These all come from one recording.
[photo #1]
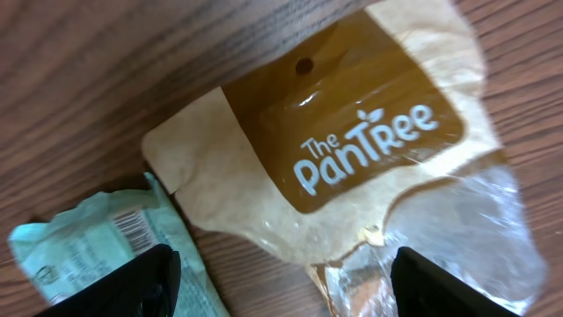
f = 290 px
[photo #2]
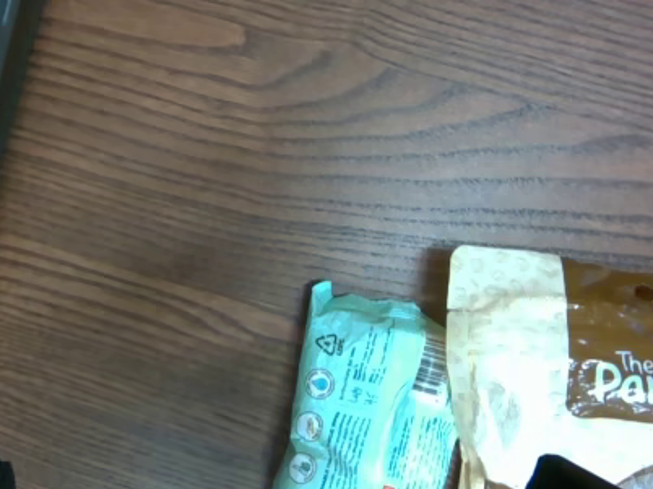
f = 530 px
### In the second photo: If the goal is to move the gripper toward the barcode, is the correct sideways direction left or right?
Right.

